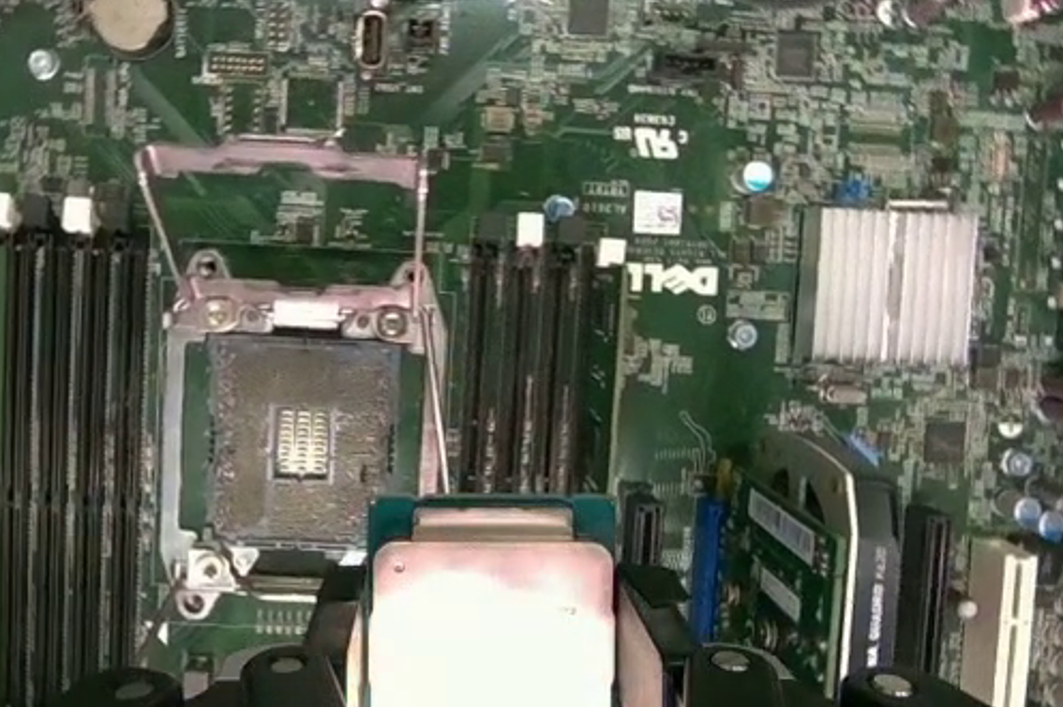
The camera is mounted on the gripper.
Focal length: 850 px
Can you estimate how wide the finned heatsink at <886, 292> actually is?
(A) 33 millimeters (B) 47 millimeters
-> (B) 47 millimeters
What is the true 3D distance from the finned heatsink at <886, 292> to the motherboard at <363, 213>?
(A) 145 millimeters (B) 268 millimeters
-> (A) 145 millimeters
